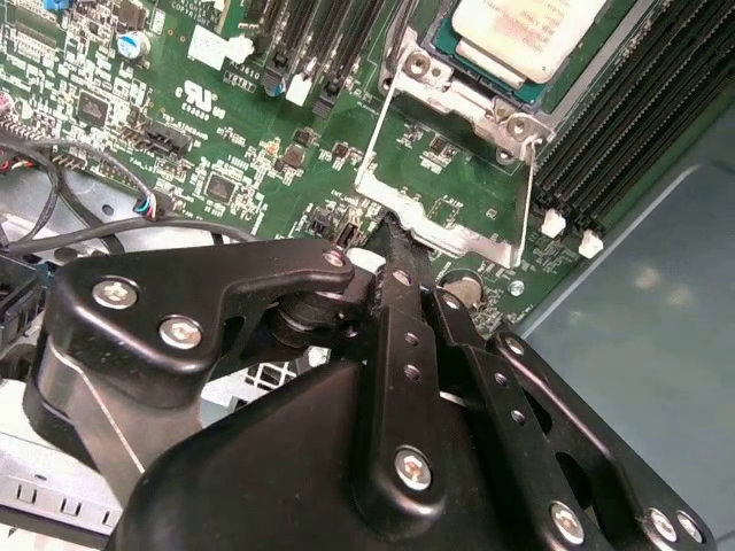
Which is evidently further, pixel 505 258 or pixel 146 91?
pixel 505 258

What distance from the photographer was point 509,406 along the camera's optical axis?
86mm

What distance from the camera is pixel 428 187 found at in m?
0.20

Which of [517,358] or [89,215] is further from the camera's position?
[89,215]

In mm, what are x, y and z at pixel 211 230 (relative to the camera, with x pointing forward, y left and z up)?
(208, 70, 20)

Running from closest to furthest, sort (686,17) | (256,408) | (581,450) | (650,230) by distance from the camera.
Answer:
(256,408) < (581,450) < (686,17) < (650,230)

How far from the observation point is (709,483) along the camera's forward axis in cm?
27.9

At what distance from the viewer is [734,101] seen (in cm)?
17.3

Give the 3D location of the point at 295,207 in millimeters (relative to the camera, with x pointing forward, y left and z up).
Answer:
(206, 31, 30)

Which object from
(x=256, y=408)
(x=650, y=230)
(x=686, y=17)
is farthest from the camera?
(x=650, y=230)

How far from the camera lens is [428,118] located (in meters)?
0.18

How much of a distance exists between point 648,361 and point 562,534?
19.5 centimetres

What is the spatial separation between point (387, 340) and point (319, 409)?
0.068ft

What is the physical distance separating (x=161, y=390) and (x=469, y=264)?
6.84 inches

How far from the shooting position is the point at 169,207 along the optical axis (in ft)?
0.68

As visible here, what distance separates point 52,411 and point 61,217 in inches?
7.53

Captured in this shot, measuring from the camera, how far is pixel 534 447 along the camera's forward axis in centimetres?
7.8

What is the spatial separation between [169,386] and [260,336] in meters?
0.04

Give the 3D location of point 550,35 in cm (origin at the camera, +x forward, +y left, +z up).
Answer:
(15.6, -6.4, 8.2)

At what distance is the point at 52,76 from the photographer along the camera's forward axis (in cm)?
17.8

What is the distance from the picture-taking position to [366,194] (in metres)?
0.19

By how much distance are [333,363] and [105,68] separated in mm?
163

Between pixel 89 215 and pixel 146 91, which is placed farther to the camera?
pixel 89 215
